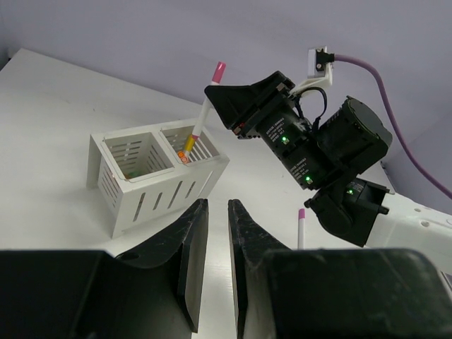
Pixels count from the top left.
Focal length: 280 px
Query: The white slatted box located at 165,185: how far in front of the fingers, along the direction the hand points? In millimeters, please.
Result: The axial distance from the jaws to the white slatted box located at 165,185 is 158 millimeters.
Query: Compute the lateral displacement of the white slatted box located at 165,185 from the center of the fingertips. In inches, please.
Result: The lateral shift required before the jaws line up with the white slatted box located at 165,185 is 3.3 inches to the left.
